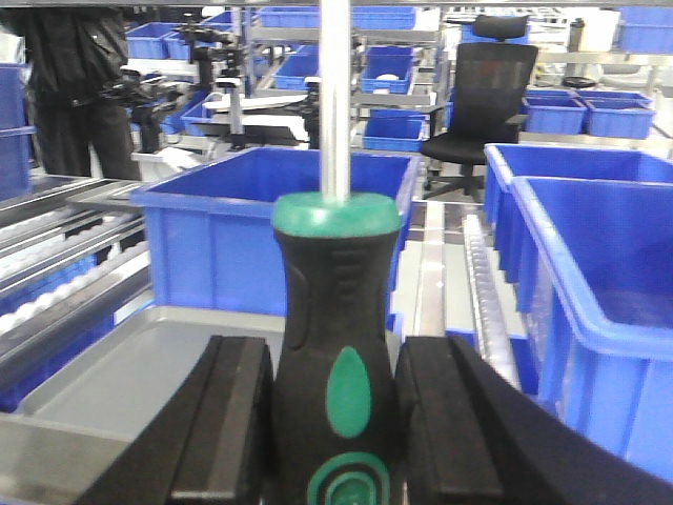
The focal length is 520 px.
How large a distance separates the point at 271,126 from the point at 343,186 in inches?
69.76

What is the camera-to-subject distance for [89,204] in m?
1.218

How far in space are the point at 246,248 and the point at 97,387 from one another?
0.740 feet

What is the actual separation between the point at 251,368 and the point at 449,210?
1.167m

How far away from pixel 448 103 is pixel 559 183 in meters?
2.769

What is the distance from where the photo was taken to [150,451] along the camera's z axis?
0.079 metres

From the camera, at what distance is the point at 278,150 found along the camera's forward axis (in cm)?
106.0

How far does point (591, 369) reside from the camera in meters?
0.391

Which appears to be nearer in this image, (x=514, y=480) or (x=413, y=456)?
(x=514, y=480)

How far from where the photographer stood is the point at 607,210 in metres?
0.761

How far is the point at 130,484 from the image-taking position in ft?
0.234

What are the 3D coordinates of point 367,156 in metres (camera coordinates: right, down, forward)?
(0.062, -0.158, 1.022)

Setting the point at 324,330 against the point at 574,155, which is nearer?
the point at 324,330

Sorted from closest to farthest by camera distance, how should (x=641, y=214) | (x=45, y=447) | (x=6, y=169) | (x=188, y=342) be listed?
(x=45, y=447) < (x=188, y=342) < (x=641, y=214) < (x=6, y=169)

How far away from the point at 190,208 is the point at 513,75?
2.733 metres

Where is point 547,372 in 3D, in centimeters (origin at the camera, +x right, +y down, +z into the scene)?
(20.6, 13.3, 50.7)

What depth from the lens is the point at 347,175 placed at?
112mm

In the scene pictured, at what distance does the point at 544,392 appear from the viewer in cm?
51.1

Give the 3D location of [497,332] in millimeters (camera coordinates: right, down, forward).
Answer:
(215, 129, 690)

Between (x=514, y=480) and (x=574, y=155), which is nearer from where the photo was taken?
(x=514, y=480)

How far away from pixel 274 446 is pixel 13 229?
3.819 ft

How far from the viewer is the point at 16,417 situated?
0.459 meters

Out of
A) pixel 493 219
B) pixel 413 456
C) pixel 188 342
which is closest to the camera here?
pixel 413 456
